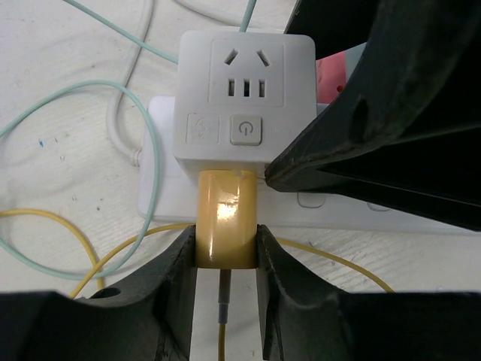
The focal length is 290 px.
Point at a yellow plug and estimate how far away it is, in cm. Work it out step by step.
Pixel: (225, 218)
Edges: (225, 269), (227, 171)
Span in the image = √((227 − 225)² + (269 − 171)²) = 98 px
Real span ≈ 4.1 cm
Distance from the camera = focal length × real span / span in the image = 290 × 4.1 / 98 = 12.1 cm
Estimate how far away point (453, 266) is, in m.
0.198
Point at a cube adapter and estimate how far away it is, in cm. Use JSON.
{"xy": [246, 90], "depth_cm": 12.5}
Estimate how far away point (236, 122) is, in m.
0.119
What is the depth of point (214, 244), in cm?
12.3
